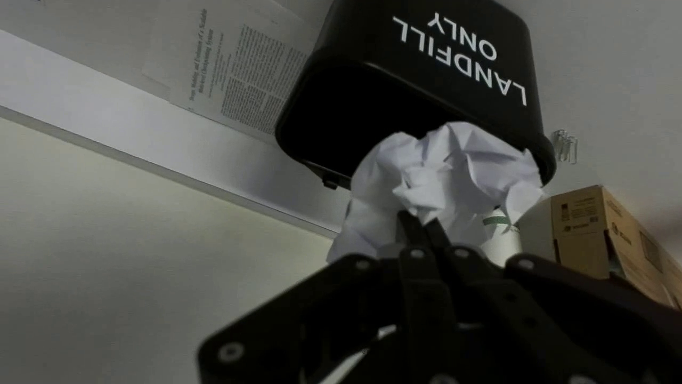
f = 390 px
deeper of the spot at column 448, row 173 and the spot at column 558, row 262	The spot at column 558, row 262
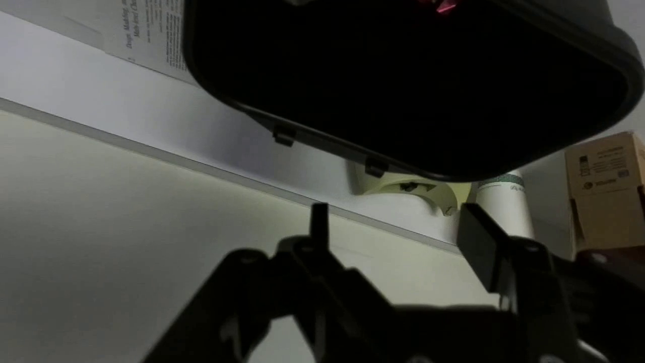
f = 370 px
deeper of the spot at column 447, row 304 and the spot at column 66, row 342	The spot at column 447, row 304
